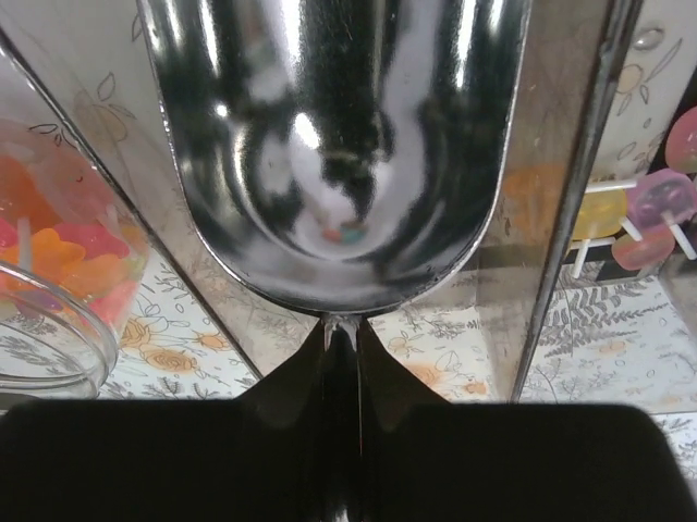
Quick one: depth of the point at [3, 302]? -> Roughly 13.0 centimetres.
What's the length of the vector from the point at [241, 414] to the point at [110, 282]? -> My estimate is 13.0 centimetres.
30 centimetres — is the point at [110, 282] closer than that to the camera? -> yes
